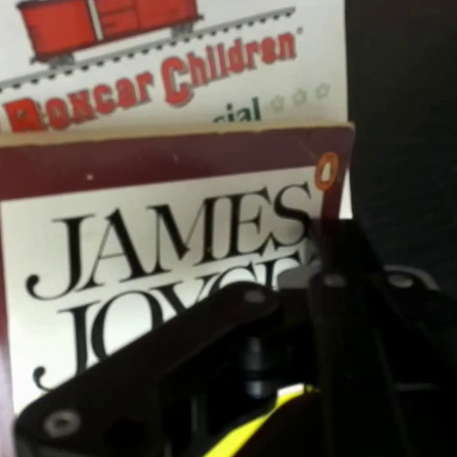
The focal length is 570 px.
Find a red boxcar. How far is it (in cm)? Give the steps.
Pixel: (80, 20)
Opposite edges: (29, 35), (195, 2)
Span in pixels = sqrt((195 - 29)^2 + (35 - 2)^2) = 169 px
Actual span ≈ 4.2 cm
Depth = focal length * actual span / span in pixels = 570 * 4.2 / 169 = 14.2 cm
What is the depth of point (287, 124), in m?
0.159
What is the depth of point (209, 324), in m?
0.110
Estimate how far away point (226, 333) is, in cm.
10.7
